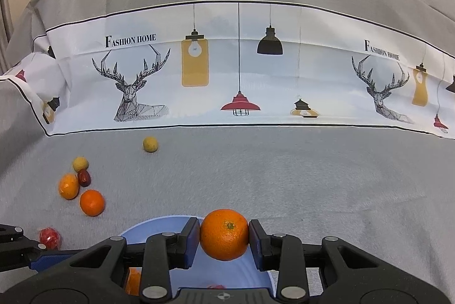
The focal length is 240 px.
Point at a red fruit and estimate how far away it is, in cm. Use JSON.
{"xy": [49, 236], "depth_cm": 23.9}
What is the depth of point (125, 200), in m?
0.318
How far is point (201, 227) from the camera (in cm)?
14.0
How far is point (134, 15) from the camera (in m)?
0.431
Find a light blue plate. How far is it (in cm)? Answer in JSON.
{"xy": [238, 273], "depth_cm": 23.7}
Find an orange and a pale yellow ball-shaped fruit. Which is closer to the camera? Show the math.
Orange: at (224, 228), depth ~ 13.4 cm
Pale yellow ball-shaped fruit: at (79, 164), depth ~ 34.3 cm
Compare the depths: 13.4 < 34.3
Closer to the camera: orange
